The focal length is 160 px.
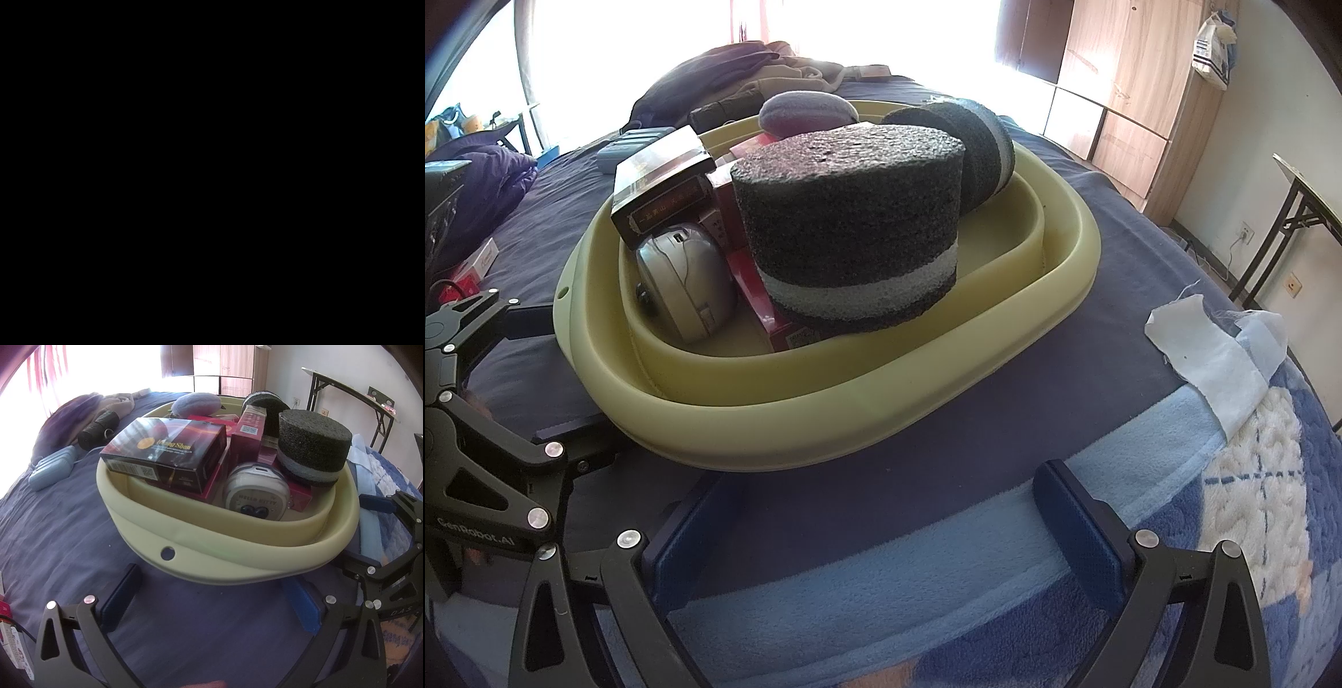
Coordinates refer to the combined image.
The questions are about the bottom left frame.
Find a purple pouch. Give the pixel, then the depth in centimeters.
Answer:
[195,404], 14.8 centimeters

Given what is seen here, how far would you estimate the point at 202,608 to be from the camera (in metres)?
0.10

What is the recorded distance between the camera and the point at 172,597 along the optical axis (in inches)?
3.99

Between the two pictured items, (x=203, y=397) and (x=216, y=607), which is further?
(x=203, y=397)

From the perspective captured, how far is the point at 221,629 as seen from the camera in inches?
3.47

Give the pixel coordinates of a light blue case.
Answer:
[51,470]

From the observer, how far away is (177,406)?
6.02 inches

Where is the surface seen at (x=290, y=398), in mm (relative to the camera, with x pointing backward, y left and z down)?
(-1313, -926, -1392)

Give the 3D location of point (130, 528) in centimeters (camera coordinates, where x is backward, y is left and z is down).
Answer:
(-8.4, 4.4, 0.4)

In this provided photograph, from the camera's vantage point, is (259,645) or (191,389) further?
(191,389)

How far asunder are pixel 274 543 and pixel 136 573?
9.1cm

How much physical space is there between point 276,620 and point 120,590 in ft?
0.33

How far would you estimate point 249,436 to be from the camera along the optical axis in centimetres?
10.6

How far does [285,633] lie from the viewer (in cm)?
8.3

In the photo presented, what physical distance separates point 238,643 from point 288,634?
0.04 metres

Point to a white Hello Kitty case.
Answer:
(256, 495)

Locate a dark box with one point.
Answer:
(169,456)

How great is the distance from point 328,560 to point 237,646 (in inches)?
2.97

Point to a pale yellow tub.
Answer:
[211, 554]

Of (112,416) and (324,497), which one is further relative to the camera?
(112,416)

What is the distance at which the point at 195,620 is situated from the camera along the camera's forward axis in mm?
92

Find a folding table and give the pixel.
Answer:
[346, 389]

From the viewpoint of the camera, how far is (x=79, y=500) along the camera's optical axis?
0.16 meters
